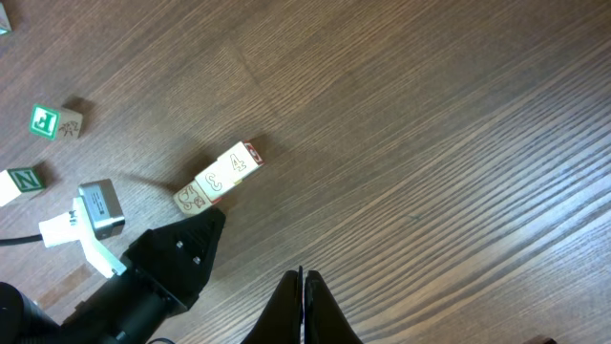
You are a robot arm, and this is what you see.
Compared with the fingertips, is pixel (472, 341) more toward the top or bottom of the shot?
Bottom
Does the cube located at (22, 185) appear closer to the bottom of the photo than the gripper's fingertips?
No
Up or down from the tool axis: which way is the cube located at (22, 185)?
Down
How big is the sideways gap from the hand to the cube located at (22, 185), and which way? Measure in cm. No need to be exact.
Left by 30 cm
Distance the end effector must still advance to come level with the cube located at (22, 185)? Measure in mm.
218 mm
